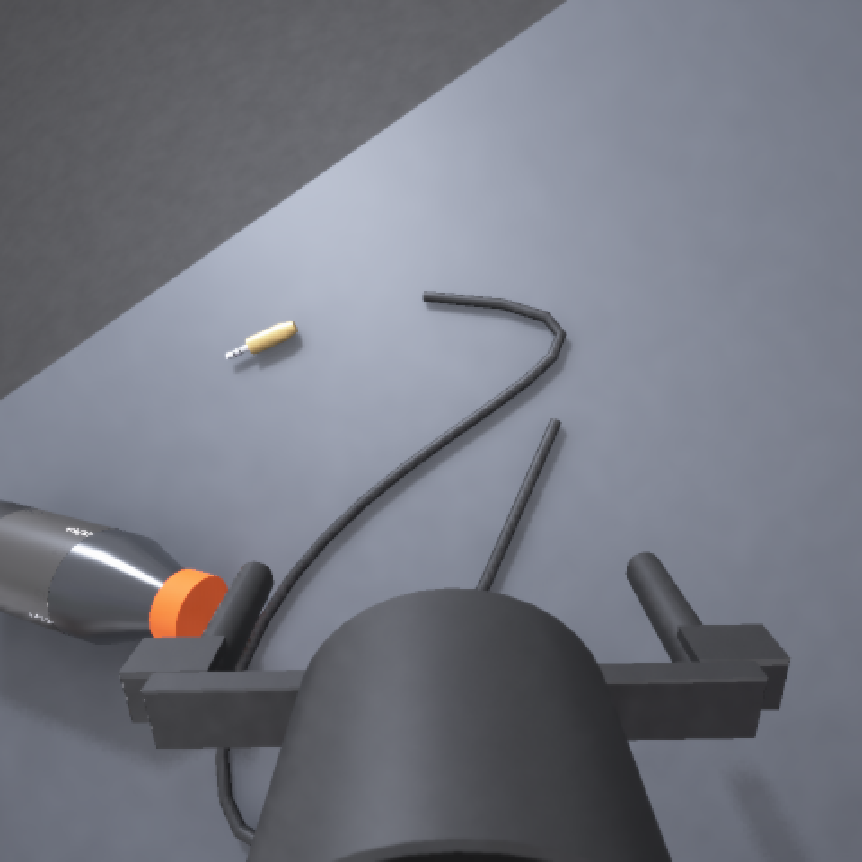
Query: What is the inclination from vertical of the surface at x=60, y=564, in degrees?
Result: Approximately 80 deg.
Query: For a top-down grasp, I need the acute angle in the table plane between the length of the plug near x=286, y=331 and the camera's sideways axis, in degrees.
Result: Approximately 18 deg.
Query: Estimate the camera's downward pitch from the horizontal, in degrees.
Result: Approximately 63 deg.
